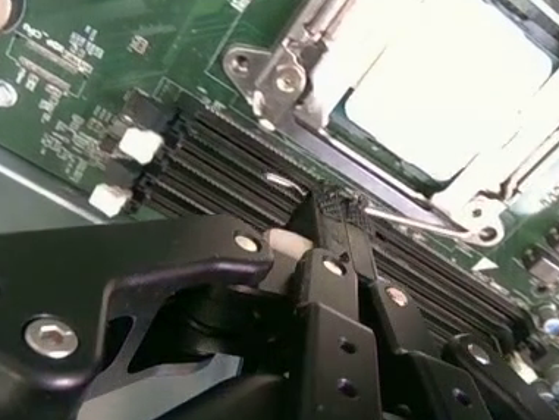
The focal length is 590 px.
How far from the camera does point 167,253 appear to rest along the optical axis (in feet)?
0.315

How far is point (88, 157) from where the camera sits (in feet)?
0.590

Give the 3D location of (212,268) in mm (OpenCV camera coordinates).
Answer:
(-12, 10, 100)

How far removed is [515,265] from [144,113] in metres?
0.127

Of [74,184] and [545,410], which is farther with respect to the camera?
[74,184]

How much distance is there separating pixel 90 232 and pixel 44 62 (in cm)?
9.3

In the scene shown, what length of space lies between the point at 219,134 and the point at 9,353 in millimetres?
114

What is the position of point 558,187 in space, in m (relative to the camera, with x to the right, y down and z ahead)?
(0.085, -0.007, 0.176)

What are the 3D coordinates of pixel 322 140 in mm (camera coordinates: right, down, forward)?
(12, -20, 170)

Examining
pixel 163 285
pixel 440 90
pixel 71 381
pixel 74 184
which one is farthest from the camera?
pixel 74 184

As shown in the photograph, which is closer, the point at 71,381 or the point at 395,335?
the point at 71,381

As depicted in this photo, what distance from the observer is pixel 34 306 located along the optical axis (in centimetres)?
7.3

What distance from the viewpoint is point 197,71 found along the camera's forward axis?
165 mm

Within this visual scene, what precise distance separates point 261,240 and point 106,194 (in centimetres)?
6.9

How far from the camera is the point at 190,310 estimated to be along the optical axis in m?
0.106

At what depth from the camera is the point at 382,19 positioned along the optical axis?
5.86 inches

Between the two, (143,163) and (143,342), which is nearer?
(143,342)

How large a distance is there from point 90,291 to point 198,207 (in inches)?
4.17

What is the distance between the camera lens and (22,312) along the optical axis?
71 mm

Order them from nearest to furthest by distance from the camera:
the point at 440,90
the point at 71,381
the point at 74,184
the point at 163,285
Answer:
the point at 71,381 < the point at 163,285 < the point at 440,90 < the point at 74,184

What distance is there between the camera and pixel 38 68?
166 millimetres

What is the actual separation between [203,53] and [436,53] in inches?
2.43

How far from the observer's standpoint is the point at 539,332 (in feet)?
0.678
